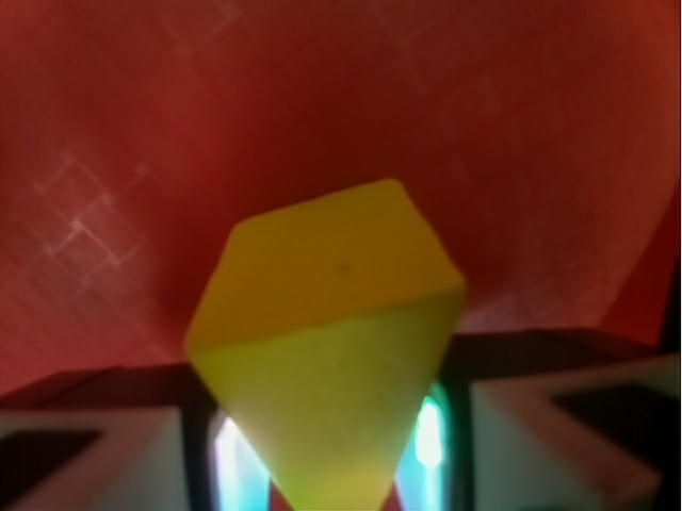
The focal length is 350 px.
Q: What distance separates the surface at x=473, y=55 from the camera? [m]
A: 0.049 m.
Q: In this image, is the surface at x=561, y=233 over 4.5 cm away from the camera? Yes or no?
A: Yes.
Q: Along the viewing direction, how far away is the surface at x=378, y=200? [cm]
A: 5.3 cm.
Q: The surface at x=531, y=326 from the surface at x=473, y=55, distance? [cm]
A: 5.5 cm.
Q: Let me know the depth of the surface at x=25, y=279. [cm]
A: 6.4 cm.
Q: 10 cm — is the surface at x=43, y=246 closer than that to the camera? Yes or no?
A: Yes.
